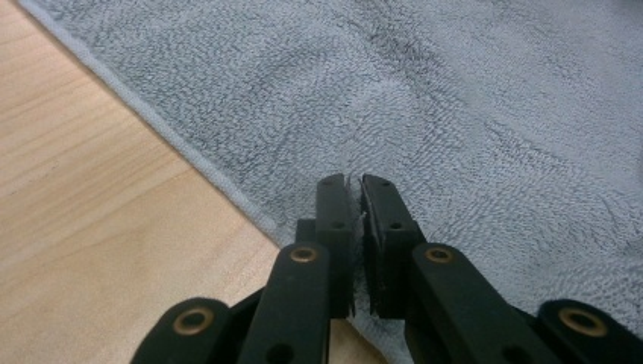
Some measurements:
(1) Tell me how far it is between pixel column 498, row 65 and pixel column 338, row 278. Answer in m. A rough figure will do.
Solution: 0.15 metres
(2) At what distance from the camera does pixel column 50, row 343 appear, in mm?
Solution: 88 millimetres
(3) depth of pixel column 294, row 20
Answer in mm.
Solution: 161 millimetres
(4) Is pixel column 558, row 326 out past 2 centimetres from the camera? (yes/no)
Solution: yes
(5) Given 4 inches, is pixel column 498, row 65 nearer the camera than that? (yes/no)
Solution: no
